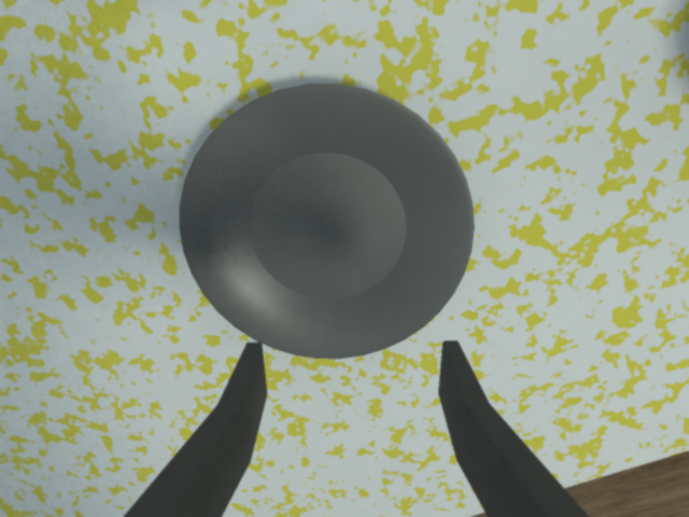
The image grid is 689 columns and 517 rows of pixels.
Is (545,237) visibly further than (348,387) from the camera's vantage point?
No

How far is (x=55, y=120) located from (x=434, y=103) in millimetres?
189

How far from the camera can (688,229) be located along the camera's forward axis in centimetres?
24.4

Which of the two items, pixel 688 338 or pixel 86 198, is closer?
pixel 86 198

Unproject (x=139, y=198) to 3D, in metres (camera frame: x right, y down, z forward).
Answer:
(-0.111, -0.032, 0.240)

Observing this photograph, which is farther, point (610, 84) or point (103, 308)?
point (103, 308)

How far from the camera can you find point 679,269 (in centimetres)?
25.4

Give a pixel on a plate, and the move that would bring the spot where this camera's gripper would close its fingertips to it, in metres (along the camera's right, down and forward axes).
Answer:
(326,221), offset (-0.012, -0.058, 0.086)

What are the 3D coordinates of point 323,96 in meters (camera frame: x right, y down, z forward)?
(-0.010, -0.074, 0.202)

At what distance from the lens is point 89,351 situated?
283mm

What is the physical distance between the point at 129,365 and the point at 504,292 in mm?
239

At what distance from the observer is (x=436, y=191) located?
224 mm

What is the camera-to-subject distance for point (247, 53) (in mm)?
209

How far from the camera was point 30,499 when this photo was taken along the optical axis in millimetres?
343

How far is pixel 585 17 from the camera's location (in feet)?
0.662

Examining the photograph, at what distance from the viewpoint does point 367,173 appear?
22.9cm

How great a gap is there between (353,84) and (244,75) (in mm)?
52

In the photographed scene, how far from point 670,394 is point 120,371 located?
360 mm
